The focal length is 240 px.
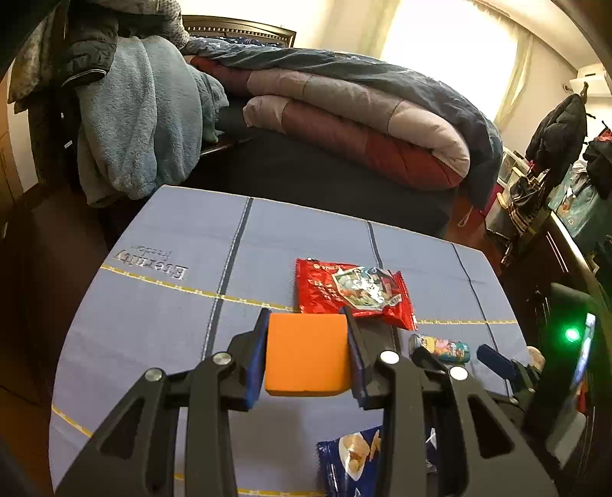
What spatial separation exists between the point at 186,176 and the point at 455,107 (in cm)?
56.3

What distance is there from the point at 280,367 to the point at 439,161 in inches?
16.83

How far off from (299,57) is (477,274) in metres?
0.59

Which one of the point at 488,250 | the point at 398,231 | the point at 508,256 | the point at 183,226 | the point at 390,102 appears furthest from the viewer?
the point at 488,250

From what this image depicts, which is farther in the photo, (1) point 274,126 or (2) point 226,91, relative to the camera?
(2) point 226,91

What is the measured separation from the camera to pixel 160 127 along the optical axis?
33.3cm

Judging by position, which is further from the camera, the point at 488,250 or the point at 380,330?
the point at 488,250

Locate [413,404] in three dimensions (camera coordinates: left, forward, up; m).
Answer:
(-0.030, 0.052, -0.043)

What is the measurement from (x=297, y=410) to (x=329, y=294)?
0.338 ft

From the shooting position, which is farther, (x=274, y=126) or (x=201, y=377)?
(x=274, y=126)

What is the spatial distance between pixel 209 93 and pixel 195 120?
8.5cm

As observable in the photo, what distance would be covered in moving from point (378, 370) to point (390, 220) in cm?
43.2

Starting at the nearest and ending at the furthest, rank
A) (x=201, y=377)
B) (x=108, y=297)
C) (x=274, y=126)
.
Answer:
(x=201, y=377) → (x=108, y=297) → (x=274, y=126)

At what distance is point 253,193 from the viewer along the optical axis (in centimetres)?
64.3

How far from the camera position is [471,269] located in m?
0.31

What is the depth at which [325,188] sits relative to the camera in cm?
51.7

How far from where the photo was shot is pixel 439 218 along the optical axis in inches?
16.53

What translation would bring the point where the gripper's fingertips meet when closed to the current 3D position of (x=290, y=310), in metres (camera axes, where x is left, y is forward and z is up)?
(0.014, 0.071, -0.014)

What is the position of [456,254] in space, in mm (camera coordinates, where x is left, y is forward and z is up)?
(-246, 330, 0)

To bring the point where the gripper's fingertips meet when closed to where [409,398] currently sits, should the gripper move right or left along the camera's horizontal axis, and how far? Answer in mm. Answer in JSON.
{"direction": "right", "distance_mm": 30}

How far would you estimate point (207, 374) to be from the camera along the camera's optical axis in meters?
0.06

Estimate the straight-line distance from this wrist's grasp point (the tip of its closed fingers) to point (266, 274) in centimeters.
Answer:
10.1

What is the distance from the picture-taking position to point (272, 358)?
8.6cm

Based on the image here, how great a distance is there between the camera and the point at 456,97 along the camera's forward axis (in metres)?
0.31

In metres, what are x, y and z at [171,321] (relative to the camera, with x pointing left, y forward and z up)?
(0.112, 0.165, -0.055)

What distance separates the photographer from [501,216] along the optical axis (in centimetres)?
145.2

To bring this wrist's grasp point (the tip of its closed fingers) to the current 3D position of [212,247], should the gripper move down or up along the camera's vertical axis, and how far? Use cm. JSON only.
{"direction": "up", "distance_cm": 4.2}
